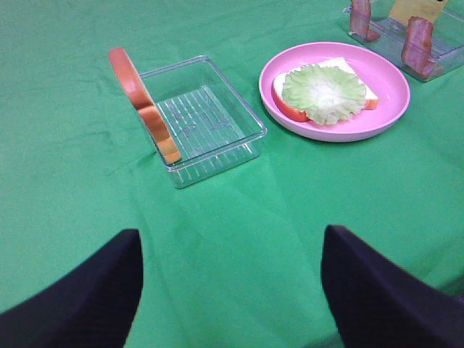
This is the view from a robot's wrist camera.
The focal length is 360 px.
For alignment with the lettuce, the direction of travel is right.
Measured from the camera, the lettuce is 0.507 m away.
